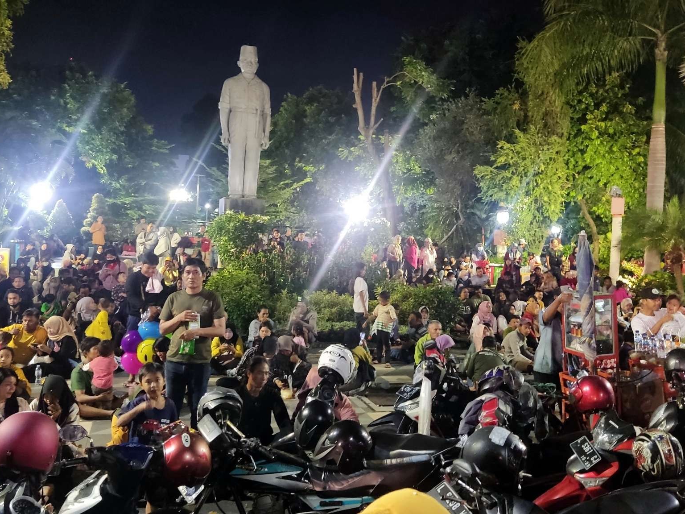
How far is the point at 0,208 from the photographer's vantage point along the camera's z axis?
88.4ft

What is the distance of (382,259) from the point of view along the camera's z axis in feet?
49.7

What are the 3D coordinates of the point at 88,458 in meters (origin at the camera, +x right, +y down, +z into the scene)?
(-1.22, 0.96, 3.26)

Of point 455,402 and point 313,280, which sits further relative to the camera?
point 313,280

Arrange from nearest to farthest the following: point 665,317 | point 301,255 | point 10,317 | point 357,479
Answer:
point 357,479
point 665,317
point 10,317
point 301,255

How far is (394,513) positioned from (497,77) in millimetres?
26967

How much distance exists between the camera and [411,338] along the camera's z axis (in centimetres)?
1200

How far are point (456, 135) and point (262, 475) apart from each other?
22815 mm

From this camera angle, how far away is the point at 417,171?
2833 cm

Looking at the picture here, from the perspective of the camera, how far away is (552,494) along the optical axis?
404 centimetres

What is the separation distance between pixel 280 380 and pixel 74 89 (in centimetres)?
3124

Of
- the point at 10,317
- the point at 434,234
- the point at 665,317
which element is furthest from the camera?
the point at 434,234

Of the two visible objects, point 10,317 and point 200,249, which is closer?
point 10,317

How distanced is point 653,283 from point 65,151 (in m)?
30.0

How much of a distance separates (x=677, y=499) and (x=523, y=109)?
20887 millimetres

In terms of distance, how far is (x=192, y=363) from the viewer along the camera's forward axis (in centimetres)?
611

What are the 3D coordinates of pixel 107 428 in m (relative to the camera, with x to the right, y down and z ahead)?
(-2.54, 1.85, 7.36)

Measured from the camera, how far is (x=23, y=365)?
27.7 feet

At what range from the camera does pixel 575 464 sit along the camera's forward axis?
3828 mm

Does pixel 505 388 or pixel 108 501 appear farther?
pixel 505 388

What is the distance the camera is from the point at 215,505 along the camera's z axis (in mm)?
5299

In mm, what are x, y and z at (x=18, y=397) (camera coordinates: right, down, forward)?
(-2557, 1110, 5354)

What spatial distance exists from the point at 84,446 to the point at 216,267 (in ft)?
32.0
